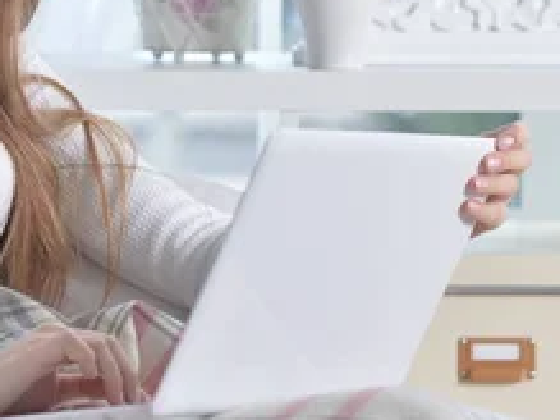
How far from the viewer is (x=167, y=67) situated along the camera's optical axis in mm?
2443

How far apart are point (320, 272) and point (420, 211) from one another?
0.12 meters

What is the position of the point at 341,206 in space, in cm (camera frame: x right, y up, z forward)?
(4, 0, 153)

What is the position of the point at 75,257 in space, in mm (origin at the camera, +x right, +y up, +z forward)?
(-191, -44, 2125)

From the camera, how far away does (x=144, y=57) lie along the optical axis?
2.62 meters

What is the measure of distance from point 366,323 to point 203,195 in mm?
567

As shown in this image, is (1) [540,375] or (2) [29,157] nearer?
(2) [29,157]

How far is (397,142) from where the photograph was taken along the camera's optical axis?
1573 millimetres

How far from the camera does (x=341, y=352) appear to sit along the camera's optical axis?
1.65 metres

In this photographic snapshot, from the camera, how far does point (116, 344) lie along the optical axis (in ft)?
5.35

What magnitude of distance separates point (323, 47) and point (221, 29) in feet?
0.45

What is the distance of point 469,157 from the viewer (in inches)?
65.5

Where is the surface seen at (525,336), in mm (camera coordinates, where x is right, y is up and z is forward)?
(274, -141, 2527)

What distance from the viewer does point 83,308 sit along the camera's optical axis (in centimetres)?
211

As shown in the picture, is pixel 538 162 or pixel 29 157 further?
pixel 538 162

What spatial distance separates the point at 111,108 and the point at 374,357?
0.80 metres

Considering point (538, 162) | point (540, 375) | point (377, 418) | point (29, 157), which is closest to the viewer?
point (377, 418)

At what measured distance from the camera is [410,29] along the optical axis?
2.61 metres

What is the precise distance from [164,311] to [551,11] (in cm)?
76

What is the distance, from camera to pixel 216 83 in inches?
95.0

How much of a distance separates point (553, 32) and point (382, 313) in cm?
105

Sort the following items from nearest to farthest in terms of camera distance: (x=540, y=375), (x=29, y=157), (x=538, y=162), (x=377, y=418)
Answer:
(x=377, y=418) → (x=29, y=157) → (x=540, y=375) → (x=538, y=162)
